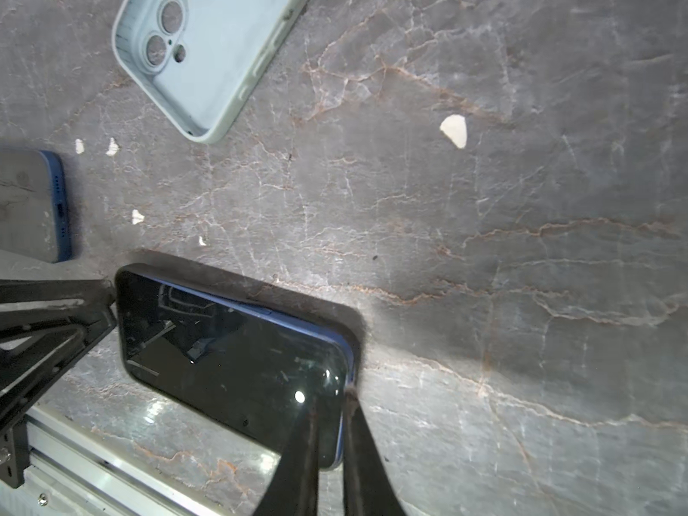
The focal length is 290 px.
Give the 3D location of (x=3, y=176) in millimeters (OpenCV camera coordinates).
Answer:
(-237, -53, 189)

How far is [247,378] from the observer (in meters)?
0.151

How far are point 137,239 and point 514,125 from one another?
203 millimetres

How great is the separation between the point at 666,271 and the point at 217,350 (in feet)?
0.619

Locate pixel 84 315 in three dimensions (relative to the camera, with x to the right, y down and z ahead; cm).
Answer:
(-13.5, 2.8, 14.5)

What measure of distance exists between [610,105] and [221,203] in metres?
0.164

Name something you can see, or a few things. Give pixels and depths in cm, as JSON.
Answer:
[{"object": "phone", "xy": [227, 357], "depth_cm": 15.3}]

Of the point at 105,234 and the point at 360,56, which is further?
the point at 105,234

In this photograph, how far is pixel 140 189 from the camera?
0.166m

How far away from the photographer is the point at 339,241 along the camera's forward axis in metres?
0.136

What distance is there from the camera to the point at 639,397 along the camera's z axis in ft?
0.374

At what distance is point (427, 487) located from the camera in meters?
0.146

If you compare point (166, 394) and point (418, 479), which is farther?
point (166, 394)

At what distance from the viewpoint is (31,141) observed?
18.7cm

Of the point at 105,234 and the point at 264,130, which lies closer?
the point at 264,130

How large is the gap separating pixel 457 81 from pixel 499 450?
14.4 cm

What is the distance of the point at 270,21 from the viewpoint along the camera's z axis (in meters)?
0.125

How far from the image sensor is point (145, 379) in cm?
17.9
